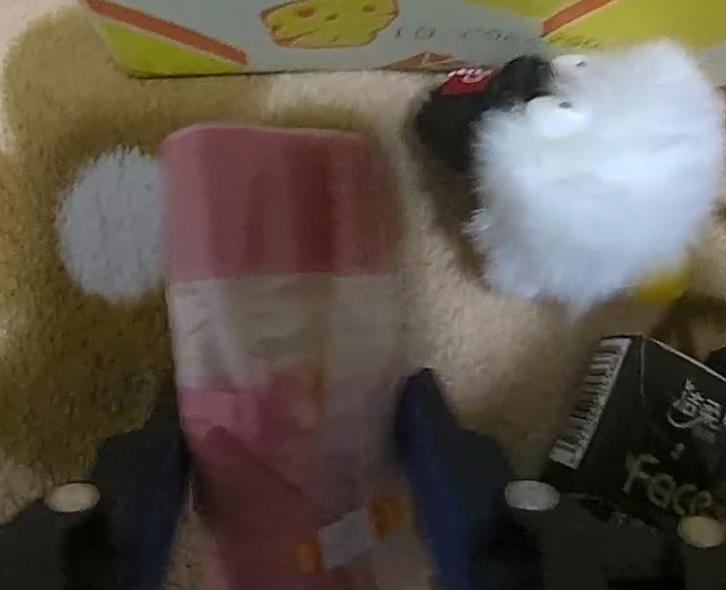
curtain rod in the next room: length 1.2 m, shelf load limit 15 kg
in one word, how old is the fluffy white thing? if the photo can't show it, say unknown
unknown

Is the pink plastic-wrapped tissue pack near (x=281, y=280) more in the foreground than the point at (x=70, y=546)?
no

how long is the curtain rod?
1.2 m

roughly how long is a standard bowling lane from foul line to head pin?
about 18 m (60 feet)

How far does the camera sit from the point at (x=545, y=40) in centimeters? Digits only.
11.9

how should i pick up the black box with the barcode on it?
grip it gently by two opposite sides so the box doesn't get crushed.

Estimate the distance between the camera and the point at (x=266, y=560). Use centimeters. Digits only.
10.0

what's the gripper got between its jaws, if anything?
it has a pink and white plastic-wrapped pack between its jaws.

